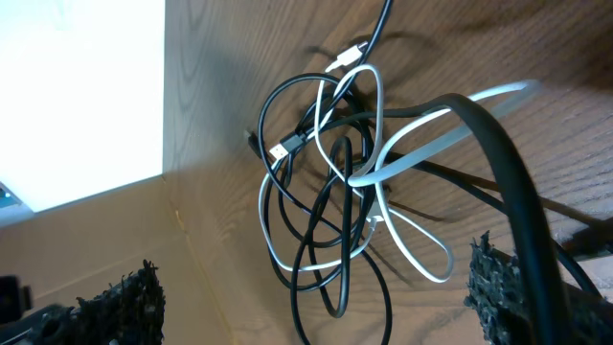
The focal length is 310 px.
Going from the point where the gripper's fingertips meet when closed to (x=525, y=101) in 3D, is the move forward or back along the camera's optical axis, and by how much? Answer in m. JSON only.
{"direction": "forward", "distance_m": 0.046}

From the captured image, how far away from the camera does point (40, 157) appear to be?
2.248 feet

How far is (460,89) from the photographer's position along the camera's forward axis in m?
0.163

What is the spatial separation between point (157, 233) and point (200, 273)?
182mm

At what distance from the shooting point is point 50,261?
0.823 meters

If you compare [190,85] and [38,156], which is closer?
[190,85]

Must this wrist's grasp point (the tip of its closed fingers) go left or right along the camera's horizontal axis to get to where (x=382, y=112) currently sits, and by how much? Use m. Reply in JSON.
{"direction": "right", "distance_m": 0.047}

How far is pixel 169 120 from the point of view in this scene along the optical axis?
0.716m

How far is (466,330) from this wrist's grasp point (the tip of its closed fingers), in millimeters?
48

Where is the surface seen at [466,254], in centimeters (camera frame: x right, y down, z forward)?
(10.1, 5.2, 19.0)

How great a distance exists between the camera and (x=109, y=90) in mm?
606

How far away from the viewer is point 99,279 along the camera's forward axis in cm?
84.8

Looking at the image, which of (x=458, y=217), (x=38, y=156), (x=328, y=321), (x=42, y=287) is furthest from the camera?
(x=42, y=287)

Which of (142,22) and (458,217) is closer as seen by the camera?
(458,217)

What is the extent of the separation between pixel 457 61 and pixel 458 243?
0.357ft

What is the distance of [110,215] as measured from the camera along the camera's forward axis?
924 millimetres

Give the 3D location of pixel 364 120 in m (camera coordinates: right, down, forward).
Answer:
(0.042, -0.035, 0.215)

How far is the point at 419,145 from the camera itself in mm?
194

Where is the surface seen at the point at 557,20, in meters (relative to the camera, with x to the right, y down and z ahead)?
(0.102, -0.060, 0.123)

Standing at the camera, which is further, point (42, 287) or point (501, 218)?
point (42, 287)

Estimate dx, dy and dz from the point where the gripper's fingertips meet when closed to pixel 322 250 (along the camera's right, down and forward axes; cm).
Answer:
(2.0, 5.0, 23.6)

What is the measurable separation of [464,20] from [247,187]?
351 millimetres

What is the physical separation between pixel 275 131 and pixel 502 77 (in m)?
0.225

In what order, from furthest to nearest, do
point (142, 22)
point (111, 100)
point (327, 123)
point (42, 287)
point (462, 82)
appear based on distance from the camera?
point (42, 287), point (111, 100), point (142, 22), point (327, 123), point (462, 82)

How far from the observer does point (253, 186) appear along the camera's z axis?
0.430 m

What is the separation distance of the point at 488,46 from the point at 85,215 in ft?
3.484

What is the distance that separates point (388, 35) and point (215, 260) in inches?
28.31
